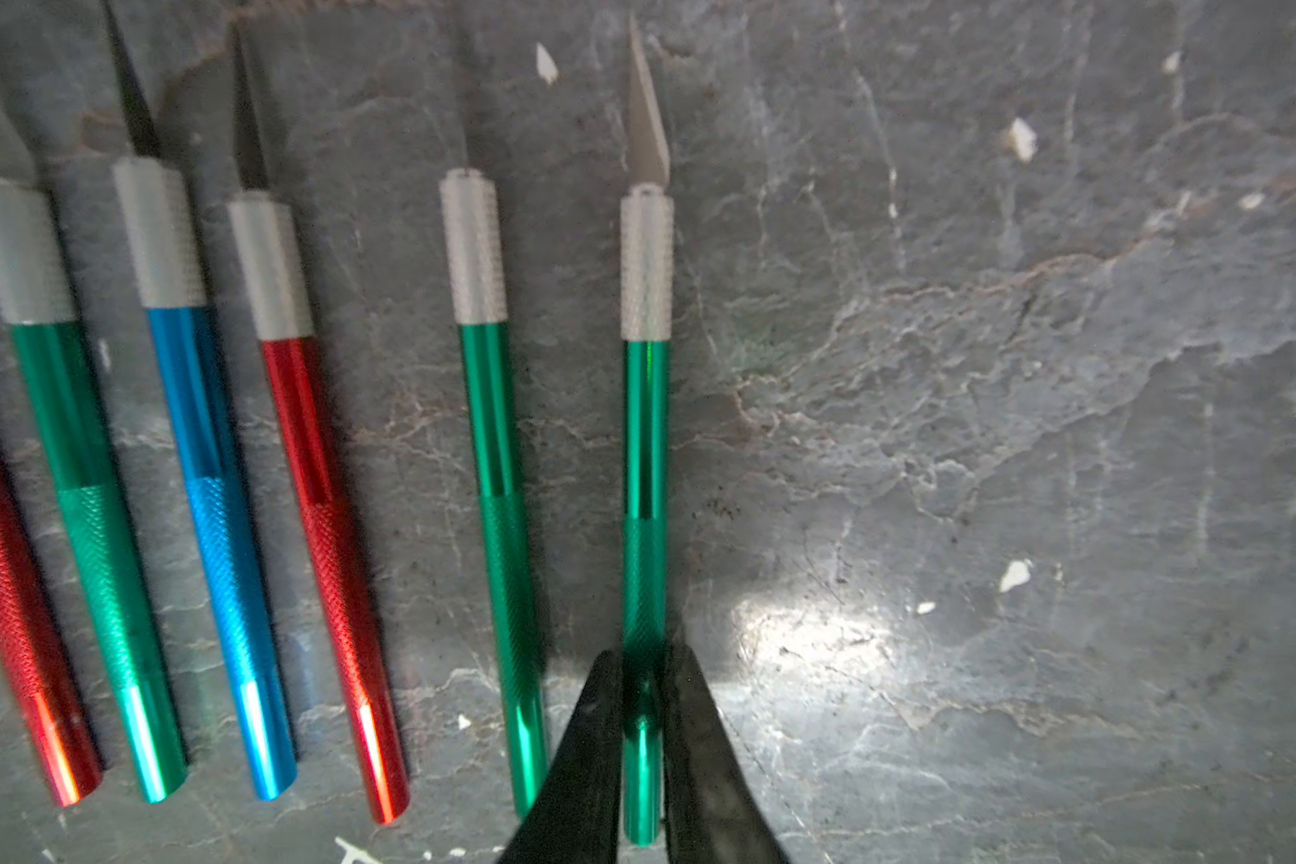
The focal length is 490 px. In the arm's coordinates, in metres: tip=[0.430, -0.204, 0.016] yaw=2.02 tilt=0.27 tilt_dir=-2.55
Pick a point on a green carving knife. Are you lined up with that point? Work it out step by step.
Green carving knife: pixel (648, 446)
Where the gripper would land: (643, 686)
Offset right in the picture ≈ 0.001 m
Offset up in the picture ≈ 0.047 m
Picture right, in the arm's axes = (cos(yaw), sin(yaw)) = (cos(2.02), sin(2.02)) = (-0.434, 0.901)
Picture up, in the arm's axes = (-sin(yaw), cos(yaw)) = (-0.901, -0.434)
Move = offset right · picture right + offset up · picture up = 0.001 · (-0.434, 0.901) + 0.047 · (-0.901, -0.434) = (-0.043, -0.019) m
Target = tip + move = (0.430, -0.204) + (-0.043, -0.019) = (0.387, -0.223) m
Distance to move = √((-0.043)² + (-0.019)²) = 0.047 m
Lined up (within 0.02 m)? 0.047 ≥ 0.02, so no
